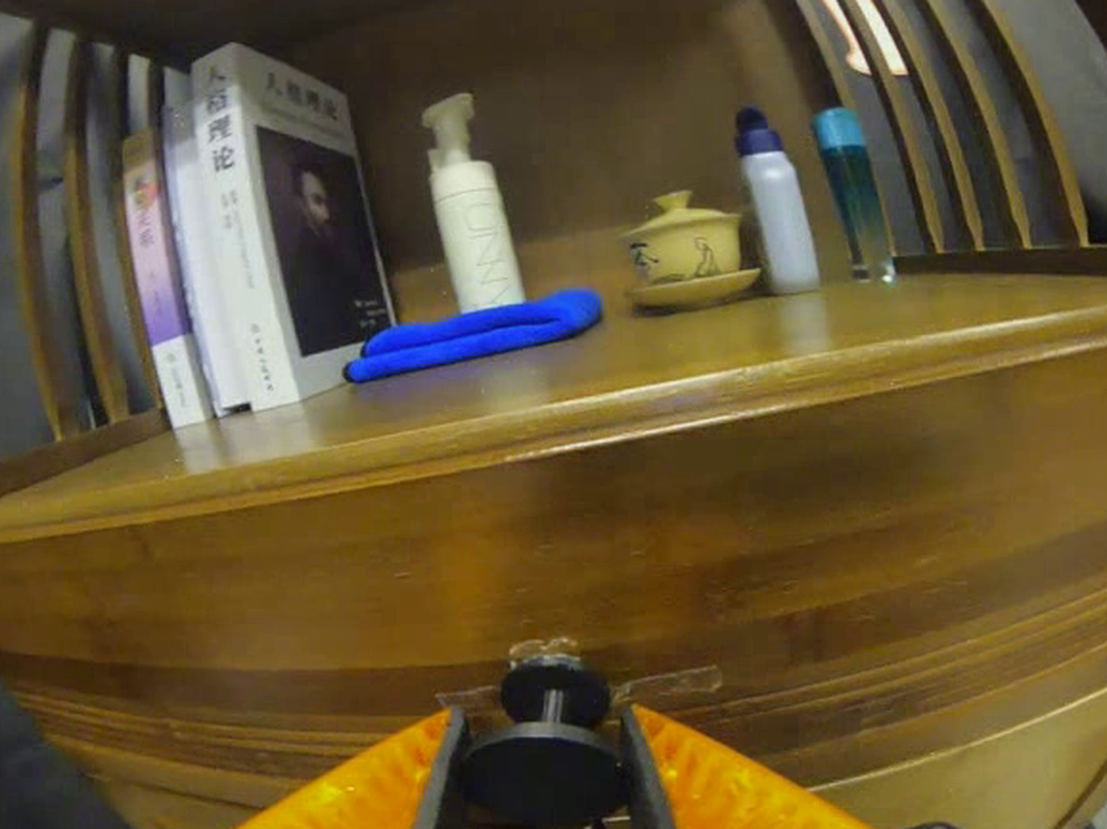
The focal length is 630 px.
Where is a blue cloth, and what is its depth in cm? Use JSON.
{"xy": [510, 326], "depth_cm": 47.1}
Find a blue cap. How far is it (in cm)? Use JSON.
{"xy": [834, 125], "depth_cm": 44.5}
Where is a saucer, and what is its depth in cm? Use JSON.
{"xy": [705, 288], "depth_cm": 47.5}
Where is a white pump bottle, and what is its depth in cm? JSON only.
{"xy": [468, 201], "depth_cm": 52.1}
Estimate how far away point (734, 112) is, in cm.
52.4
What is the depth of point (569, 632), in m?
0.157
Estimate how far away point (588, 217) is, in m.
0.584
